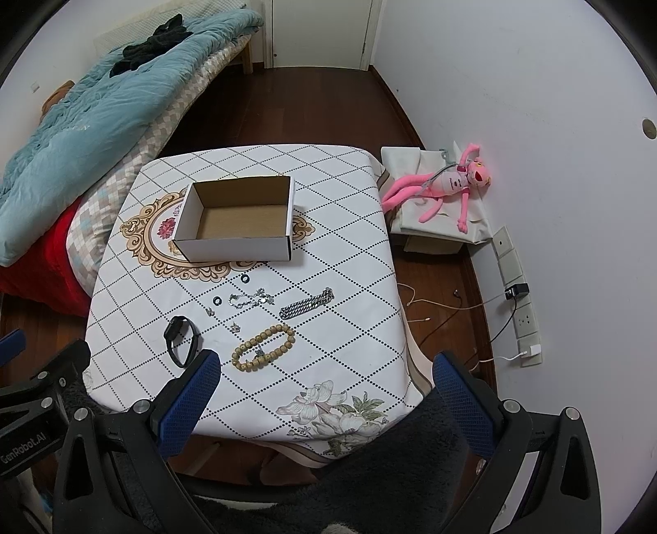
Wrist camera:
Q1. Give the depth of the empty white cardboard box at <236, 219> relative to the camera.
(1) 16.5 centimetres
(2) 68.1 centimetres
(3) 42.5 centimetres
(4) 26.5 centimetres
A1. 3

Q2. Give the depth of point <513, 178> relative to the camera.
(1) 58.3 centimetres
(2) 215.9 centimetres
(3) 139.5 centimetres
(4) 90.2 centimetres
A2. 1

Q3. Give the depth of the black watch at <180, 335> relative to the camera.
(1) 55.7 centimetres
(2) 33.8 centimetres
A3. 2

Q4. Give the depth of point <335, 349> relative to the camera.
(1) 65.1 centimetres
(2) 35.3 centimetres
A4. 2

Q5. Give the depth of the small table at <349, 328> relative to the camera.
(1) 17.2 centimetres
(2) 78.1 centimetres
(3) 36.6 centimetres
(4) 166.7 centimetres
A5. 3

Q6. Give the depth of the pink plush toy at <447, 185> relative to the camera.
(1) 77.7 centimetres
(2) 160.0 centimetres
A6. 1

